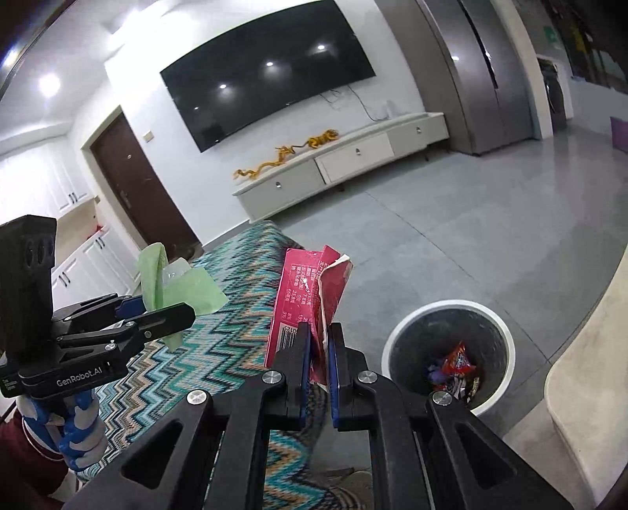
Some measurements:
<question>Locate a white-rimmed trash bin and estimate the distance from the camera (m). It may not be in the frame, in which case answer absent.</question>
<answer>[506, 334], 0.3 m</answer>
